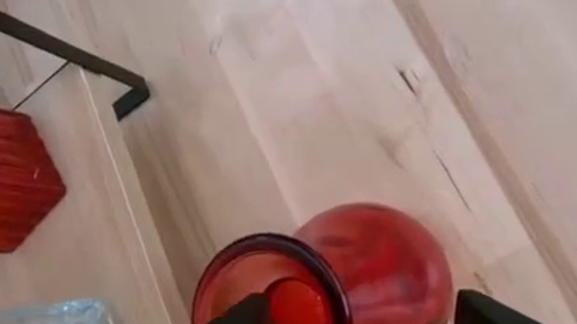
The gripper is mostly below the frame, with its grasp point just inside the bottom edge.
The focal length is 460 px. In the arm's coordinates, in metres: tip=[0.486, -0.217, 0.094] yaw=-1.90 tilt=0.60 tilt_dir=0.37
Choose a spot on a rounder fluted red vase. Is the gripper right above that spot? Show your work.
Rounder fluted red vase: at (355, 281)
Going straight down, the gripper lands at: (364, 309)
Error right in the picture ~ -0.010 m
Error up in the picture ~ 0.006 m
Picture right, in the arm's axes = (cos(yaw), sin(yaw)) = (cos(-1.90), sin(-1.90)) = (-0.323, -0.946)
Picture up, in the arm's axes = (-sin(yaw), cos(yaw)) = (0.946, -0.323)
Move = error right * picture right + error up * picture up = -0.010 * (-0.323, -0.946) + 0.006 * (0.946, -0.323) = (0.009, 0.008) m
New position = tip + move = (0.486, -0.217) + (0.009, 0.008) = (0.495, -0.209) m
Distance to move = sqrt(0.009**2 + 0.008**2) = 0.012 m
Lined up (within 0.02 m)? 0.012 < 0.02, so yes
